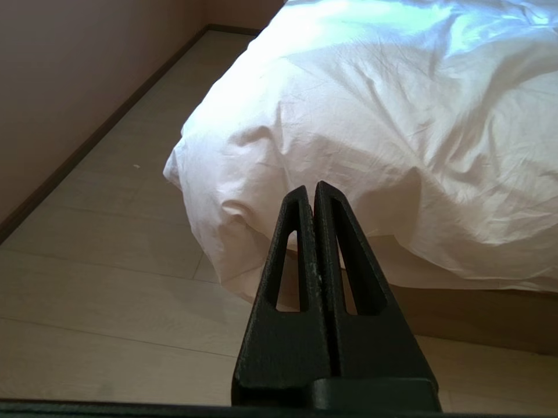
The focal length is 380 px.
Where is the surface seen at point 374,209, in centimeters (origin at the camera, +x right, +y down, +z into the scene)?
(13.7, 0.1, 55.3)

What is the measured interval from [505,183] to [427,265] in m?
0.187

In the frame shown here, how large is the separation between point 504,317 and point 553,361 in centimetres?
22.2

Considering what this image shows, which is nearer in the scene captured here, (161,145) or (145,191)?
(145,191)

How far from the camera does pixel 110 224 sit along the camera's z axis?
115.2 cm

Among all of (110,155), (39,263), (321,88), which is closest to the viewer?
(321,88)

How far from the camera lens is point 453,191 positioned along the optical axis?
516 millimetres

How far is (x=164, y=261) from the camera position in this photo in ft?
3.493

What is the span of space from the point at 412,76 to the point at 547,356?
811 mm

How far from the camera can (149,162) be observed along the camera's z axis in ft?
4.628

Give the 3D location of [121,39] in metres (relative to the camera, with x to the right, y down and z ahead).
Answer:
(-0.648, -0.700, 1.577)

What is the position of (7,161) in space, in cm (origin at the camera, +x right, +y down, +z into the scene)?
(-76.3, -13.3, 106.7)

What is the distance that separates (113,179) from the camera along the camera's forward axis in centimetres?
132.0

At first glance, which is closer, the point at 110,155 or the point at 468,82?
the point at 468,82

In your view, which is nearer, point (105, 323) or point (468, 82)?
point (468, 82)

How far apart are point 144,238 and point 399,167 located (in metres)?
0.838

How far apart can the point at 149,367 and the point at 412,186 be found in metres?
0.685

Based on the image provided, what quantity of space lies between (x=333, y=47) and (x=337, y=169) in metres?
0.226

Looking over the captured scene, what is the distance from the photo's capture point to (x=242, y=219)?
58.0cm

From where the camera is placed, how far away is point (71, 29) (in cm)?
126.2

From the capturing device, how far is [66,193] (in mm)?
1246

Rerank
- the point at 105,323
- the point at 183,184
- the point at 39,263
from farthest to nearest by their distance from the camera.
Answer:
1. the point at 39,263
2. the point at 105,323
3. the point at 183,184

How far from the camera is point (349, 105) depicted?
1.784 feet
